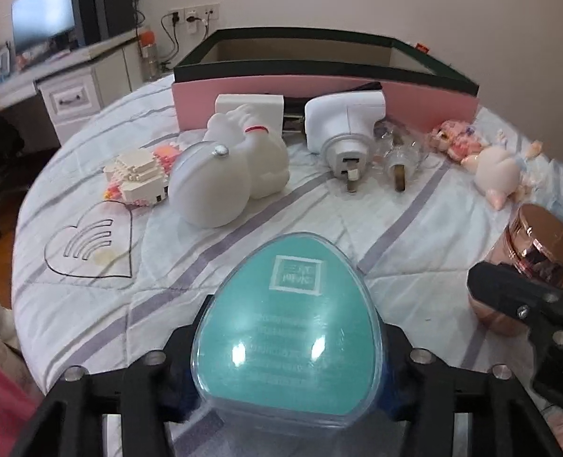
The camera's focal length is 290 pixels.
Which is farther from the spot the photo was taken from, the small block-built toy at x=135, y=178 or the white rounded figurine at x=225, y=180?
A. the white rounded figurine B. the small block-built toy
B
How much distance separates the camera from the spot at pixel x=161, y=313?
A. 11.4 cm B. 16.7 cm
A
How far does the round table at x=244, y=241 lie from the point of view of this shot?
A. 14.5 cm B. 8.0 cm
A
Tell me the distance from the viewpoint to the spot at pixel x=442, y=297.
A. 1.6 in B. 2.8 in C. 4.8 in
C
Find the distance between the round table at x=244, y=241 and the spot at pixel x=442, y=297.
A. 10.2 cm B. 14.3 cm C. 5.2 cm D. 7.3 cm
A
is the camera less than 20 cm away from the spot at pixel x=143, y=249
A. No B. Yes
B
